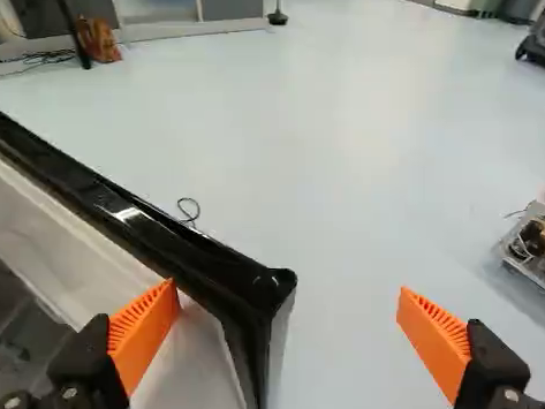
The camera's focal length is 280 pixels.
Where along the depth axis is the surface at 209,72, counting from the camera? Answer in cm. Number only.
269.3
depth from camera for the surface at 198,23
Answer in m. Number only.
3.511
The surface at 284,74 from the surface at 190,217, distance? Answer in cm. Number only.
197.1
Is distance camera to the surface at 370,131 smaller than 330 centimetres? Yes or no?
yes
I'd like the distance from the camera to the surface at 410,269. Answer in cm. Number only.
109.9
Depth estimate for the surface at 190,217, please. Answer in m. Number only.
1.309
